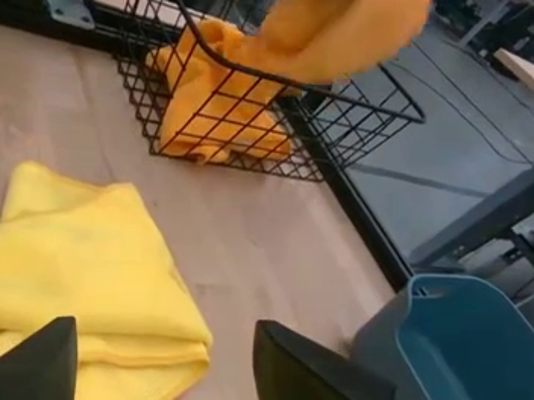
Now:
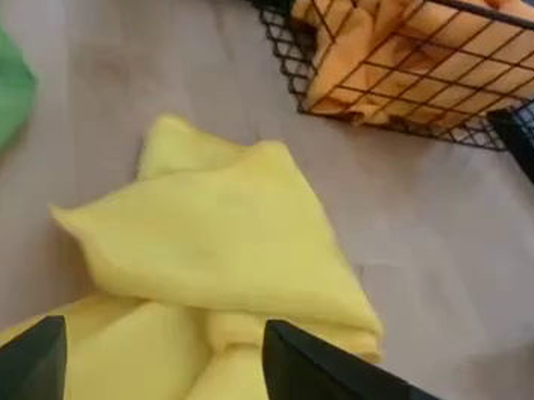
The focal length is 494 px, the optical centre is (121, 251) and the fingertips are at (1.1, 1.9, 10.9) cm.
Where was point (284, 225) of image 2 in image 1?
[129, 256]
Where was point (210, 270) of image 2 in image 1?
[61, 300]
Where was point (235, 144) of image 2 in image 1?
[92, 185]
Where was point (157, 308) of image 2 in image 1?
[12, 336]
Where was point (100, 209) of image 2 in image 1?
out of view
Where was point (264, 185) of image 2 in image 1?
[113, 222]
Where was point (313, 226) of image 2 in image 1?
[154, 255]
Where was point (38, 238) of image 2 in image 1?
out of view
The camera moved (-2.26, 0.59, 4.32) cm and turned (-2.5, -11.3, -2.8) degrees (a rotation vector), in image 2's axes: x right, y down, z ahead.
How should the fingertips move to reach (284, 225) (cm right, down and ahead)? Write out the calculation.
In image 1: (129, 256)
Lens distortion: small
Without the rotation = (129, 256) rotated by (2.5, 11.3, 2.8) degrees = (228, 237)
Parallax in x = 228 - 284 = -56 px
Pixels from centre = 228 - 121 = 107 px
Depth = (focal length * move right - pixels from centre * move ahead) / parallax = (494 * (-2.26) - 107 * 4.32) / (-56) = (-1116.44 - 462.24) / (-56) = -1578.68 / (-56) = 28.2 cm
Right of the camera = (x - centre x) * depth / focal length = (284 - 121) * 28.2 / 494 = 9.3 cm
Down from the camera = (y - centre y) * depth / focal length = (225 - 251) * 28.2 / 494 = -1.5 cm
From the fingertips = (right, down, depth) - fingertips = (9.3, -1.5, 28.2) - (1.1, 1.9, 10.9) = (8.2, -3.4, 17.3) cm
Would closing now pinch that exact spot? no
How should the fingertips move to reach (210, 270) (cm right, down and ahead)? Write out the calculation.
In image 1: (61, 300)
Lens distortion: small
Without the rotation = (61, 300) rotated by (2.5, 11.3, 2.8) degrees = (157, 277)
Parallax in x = 157 - 210 = -53 px
Pixels from centre = 157 - 121 = 36 px
Depth = (focal length * move right - pixels from centre * move ahead) / parallax = (494 * (-2.26) - 36 * 4.32) / (-53) = (-1116.44 - 155.52) / (-53) = -1271.96 / (-53) = 24.0 cm
Right of the camera = (x - centre x) * depth / focal length = (210 - 121) * 24.0 / 494 = 4.3 cm
Down from the camera = (y - centre y) * depth / focal length = (270 - 251) * 24.0 / 494 = 0.9 cm
From the fingertips = (right, down, depth) - fingertips = (4.3, 0.9, 24.0) - (1.1, 1.9, 10.9) = (3.2, -1.0, 13.1) cm
Would closing now pinch that exact spot? no
